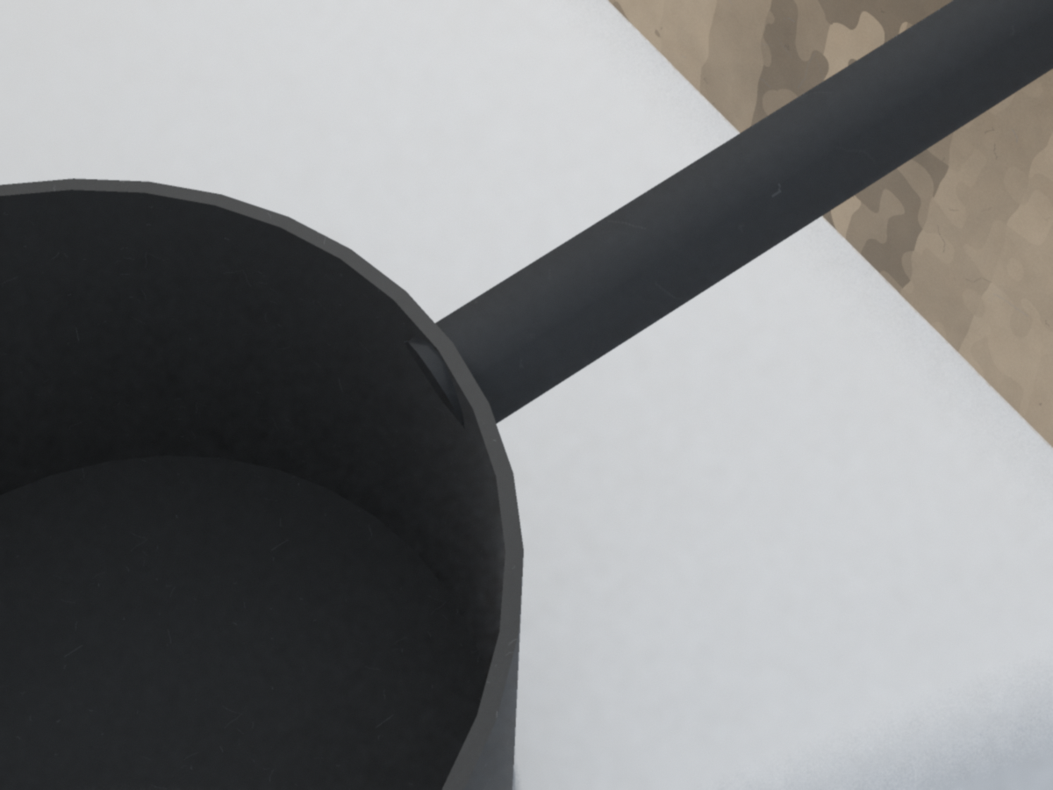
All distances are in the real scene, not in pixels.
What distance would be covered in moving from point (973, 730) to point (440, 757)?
116 mm

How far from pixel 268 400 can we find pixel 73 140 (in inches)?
5.53

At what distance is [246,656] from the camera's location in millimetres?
325

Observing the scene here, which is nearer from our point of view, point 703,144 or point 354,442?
point 354,442

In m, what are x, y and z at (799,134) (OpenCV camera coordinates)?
(0.051, -0.048, 0.272)

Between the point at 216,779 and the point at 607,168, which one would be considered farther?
the point at 607,168

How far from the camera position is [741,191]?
0.269 m

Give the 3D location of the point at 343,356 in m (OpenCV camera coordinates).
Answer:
(-0.037, -0.008, 0.299)

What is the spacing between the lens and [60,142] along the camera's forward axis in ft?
1.387

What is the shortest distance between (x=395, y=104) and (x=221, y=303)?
0.145 m

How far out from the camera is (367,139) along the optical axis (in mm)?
423

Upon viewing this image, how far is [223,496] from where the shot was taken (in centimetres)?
34.9

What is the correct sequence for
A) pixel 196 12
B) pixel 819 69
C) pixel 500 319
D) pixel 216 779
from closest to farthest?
pixel 500 319, pixel 216 779, pixel 196 12, pixel 819 69

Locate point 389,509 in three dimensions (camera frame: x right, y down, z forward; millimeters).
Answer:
(-32, 26, 336)

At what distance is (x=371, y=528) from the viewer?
0.344 metres

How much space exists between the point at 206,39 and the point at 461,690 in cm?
23.1

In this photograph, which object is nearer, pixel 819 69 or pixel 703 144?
pixel 703 144

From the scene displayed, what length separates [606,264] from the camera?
0.868ft

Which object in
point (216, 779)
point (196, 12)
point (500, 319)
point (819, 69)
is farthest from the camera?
point (819, 69)

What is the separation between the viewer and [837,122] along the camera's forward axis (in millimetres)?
272

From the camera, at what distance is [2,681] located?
32.2 centimetres

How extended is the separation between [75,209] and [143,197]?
0.59 inches

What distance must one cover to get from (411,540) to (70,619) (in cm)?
7.9
